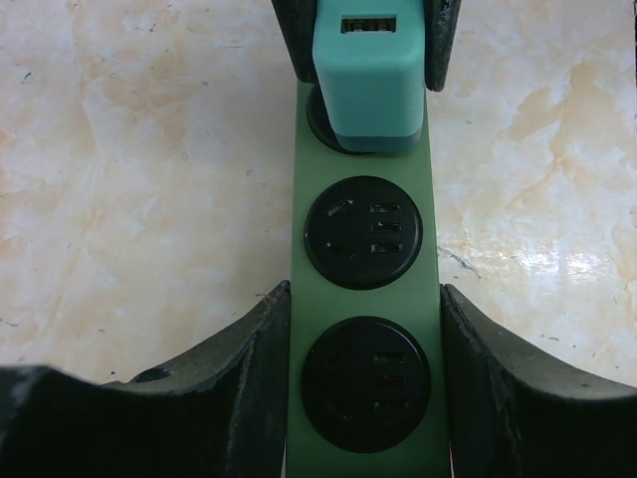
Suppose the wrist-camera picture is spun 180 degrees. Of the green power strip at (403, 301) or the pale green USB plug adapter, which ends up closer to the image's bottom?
the pale green USB plug adapter

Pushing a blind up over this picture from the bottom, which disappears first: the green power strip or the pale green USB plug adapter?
the green power strip

